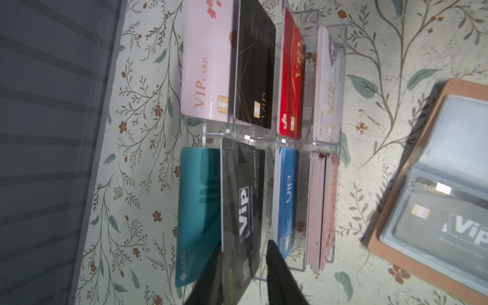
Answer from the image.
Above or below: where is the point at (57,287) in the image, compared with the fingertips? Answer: Below.
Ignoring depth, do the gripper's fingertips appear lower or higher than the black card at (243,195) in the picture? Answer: Lower.
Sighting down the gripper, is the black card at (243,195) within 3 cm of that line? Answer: yep
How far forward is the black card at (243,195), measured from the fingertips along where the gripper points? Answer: Approx. 2.4 cm.
